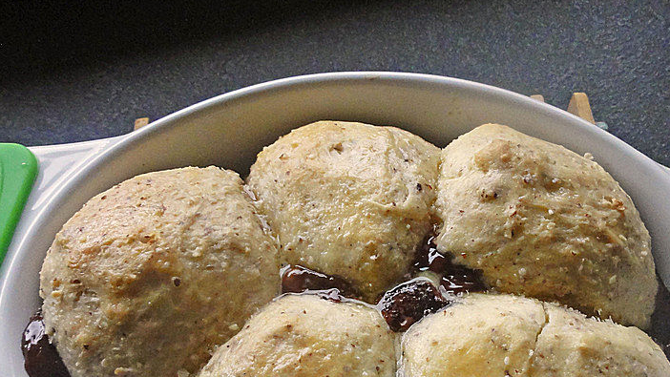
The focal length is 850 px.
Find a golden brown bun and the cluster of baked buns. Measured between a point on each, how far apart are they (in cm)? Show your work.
Golden brown bun: at (154, 287), depth ≈ 27.5 cm
Cluster of baked buns: at (370, 336), depth ≈ 27.7 cm
Offset across the image ≈ 7.2 cm
Depth offset = 27.7 - 27.5 = 0.2 cm
Distance = √(offset across the image² + depth offset²) = √(7.2² + 0.2²) = 7.2 cm
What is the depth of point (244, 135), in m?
0.340
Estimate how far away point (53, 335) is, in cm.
28.2
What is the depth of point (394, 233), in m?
0.287
